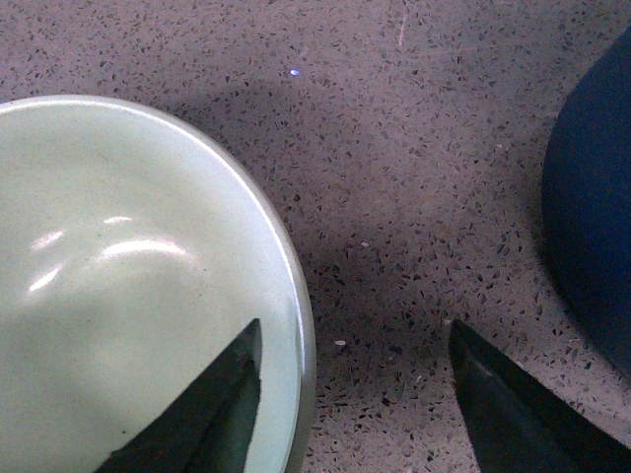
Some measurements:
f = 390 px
The spot at (x=458, y=372) has a depth from the camera of 4in.
The depth of the spot at (x=14, y=400) is 5in.
The segment joining the spot at (x=560, y=182) and the spot at (x=118, y=276) has a length of 6in.
The estimated distance from the spot at (x=14, y=400) to the spot at (x=430, y=197) is 6in.
Along the optical axis, the spot at (x=430, y=197) is offset behind the spot at (x=294, y=322) by 2in.
